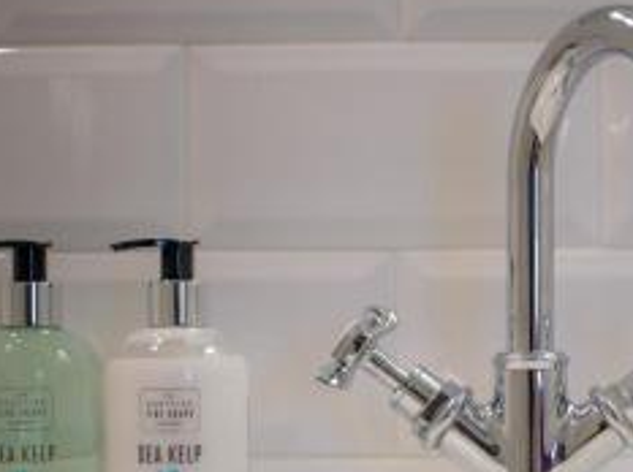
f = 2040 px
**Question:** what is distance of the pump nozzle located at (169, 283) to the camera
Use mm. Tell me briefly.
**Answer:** Close to 1038 millimetres.

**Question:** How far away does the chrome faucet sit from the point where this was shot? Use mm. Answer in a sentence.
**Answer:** I'd say 1035 millimetres.

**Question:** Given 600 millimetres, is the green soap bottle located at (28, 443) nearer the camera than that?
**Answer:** no

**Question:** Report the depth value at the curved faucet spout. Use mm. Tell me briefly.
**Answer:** Somewhere near 1023 millimetres.

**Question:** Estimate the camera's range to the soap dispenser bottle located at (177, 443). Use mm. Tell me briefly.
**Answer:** Close to 1017 millimetres.

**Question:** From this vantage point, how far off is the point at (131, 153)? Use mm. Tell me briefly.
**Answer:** 1132 millimetres from the camera.

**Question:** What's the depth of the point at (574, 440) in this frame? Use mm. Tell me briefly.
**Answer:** 1041 millimetres, roughly.

